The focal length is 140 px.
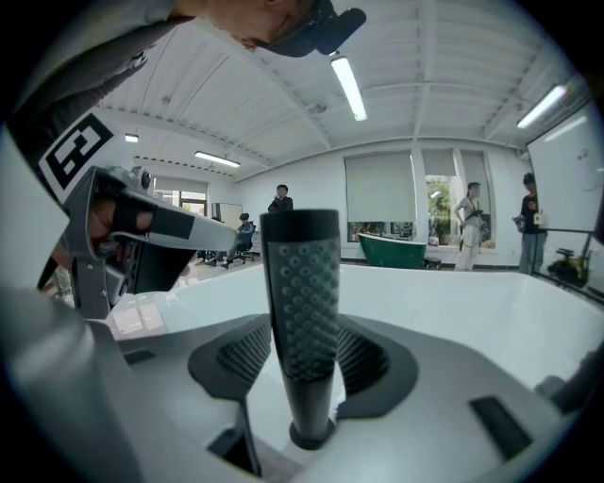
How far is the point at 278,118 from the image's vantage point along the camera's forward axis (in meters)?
2.031

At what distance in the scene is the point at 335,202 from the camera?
3164 mm

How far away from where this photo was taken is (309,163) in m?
3.319

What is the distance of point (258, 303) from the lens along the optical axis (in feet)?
1.261

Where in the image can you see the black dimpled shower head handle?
(303, 312)

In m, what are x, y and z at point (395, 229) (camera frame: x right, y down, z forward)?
(1.980, -0.282, 2.698)

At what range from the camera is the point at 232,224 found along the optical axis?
14.440 feet

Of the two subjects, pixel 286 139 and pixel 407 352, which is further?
pixel 286 139

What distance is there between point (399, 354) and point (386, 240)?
237.3 cm

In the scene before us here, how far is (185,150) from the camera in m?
2.439

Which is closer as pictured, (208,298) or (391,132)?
(208,298)

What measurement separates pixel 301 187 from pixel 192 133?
2.666 meters

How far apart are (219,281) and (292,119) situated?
286.1 centimetres

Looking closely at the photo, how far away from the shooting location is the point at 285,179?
145.05 inches

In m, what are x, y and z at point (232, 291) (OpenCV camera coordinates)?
(-0.228, 0.160, 0.425)

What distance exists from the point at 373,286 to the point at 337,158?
10.970ft

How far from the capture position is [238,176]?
4404 mm

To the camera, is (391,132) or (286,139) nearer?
(391,132)
